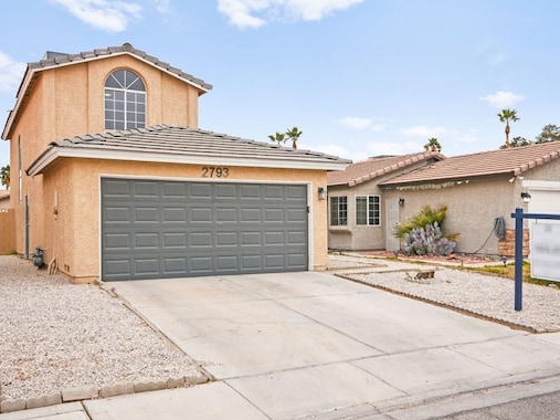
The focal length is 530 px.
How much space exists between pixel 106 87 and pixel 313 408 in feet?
50.7

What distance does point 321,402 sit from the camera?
534 centimetres

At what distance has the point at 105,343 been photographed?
7.02 metres

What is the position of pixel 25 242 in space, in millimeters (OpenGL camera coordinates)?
(-9497, -1221, -19965)

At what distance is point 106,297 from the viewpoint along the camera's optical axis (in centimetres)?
991

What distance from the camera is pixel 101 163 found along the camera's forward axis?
459 inches

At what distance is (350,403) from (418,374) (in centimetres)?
133

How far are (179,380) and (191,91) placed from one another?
50.7 ft

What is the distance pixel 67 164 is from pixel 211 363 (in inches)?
288

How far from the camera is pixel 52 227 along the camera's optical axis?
14.3 metres

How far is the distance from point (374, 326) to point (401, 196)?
551 inches

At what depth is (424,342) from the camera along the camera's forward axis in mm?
7610

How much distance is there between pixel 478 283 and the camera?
41.0 ft

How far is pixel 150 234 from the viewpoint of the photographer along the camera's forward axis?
1205cm

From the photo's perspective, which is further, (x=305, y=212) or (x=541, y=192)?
(x=541, y=192)

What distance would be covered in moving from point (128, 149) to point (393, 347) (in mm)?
7331

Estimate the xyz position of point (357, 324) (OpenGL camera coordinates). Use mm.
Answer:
(1238, -1831, -8478)

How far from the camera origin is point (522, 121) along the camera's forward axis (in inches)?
1575

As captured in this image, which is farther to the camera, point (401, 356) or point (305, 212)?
point (305, 212)

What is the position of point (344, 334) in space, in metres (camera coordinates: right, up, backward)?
(0.95, -1.85, -7.87)

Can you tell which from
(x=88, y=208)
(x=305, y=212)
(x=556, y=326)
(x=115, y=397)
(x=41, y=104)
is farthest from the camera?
(x=41, y=104)

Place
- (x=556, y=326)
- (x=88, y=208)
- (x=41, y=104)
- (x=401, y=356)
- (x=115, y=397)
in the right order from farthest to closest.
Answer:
(x=41, y=104) > (x=88, y=208) > (x=556, y=326) > (x=401, y=356) > (x=115, y=397)

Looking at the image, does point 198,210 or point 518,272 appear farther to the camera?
point 198,210
